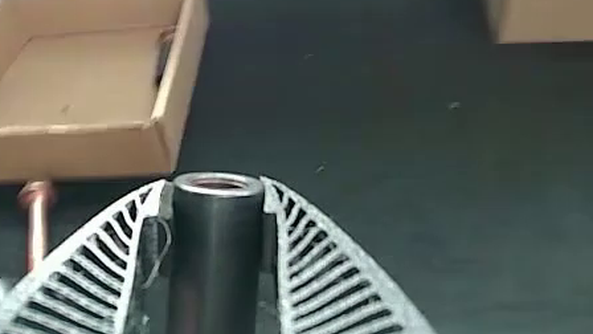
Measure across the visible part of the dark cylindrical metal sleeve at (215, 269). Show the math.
Physical span: about 1.8 cm
Opposite edges: (172, 267), (260, 272)
Span in the image = sqrt((260 - 172)^2 + (272 - 267)^2) = 88 px
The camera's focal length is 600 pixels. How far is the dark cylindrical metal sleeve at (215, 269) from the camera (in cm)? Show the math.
Depth = focal length * physical span / span in the image = 600 * 1.8 / 88 = 12.3 cm
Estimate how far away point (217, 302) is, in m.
0.12
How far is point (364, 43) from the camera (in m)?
0.43
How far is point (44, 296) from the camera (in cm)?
9.4
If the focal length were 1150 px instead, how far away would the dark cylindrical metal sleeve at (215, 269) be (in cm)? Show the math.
Depth = focal length * physical span / span in the image = 1150 * 1.8 / 88 = 23.5 cm
